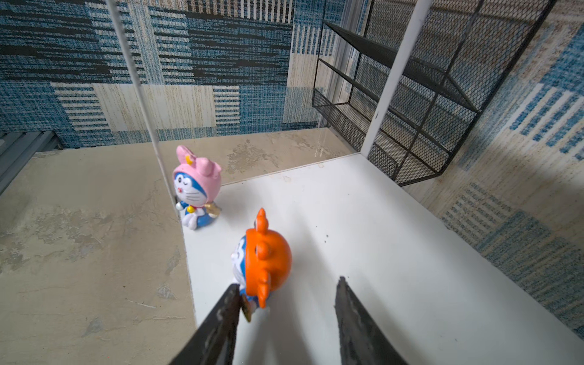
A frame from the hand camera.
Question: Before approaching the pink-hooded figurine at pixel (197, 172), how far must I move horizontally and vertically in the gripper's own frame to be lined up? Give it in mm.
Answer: Left by 52 mm / up by 36 mm.

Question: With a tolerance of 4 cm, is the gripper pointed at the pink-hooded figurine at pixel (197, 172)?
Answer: No.

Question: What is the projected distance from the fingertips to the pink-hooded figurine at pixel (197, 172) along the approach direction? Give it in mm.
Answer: 49 mm.

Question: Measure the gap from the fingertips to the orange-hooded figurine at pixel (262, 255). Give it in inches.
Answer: 1 in.

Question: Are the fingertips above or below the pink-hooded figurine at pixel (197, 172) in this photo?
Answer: Below.

